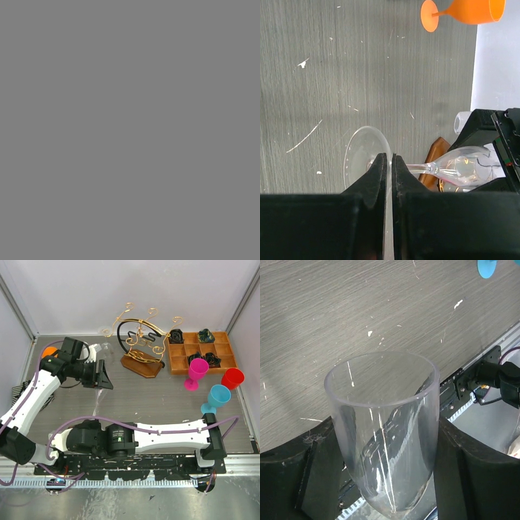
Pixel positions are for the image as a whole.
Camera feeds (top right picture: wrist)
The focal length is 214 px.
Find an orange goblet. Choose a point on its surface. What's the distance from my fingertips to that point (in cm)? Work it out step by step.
Where the fingertips would meet: pixel (389, 158), depth ≈ 14.9 cm
Orange goblet: pixel (468, 11), depth ≈ 43.4 cm
Forward = object depth - fingertip depth = 43.4 - 14.9 = 28.5 cm
Right of the fingertips ≈ 15.9 cm
Down from the fingertips ≈ -26.8 cm
Total distance = √(forward² + right² + down²) = √(28.5² + 15.9² + (-26.8)²) = 42.2 cm
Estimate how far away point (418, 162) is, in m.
0.601
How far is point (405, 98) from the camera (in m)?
0.523
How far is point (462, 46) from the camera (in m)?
0.667
